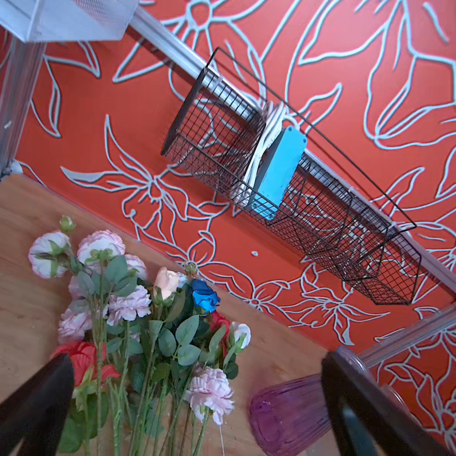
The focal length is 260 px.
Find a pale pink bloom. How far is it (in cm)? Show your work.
Location: (208, 393)
Endpoints: (190, 384), (233, 406)
Size in the image = √((233 - 190)² + (406 - 384)²) = 48 px
Physical size ≈ 7.2 cm
Depth = focal length · physical size / size in the image = 260 · 7.2 / 48 = 39.0 cm
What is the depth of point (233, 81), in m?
0.48
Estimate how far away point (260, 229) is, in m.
0.65
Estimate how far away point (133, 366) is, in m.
0.41
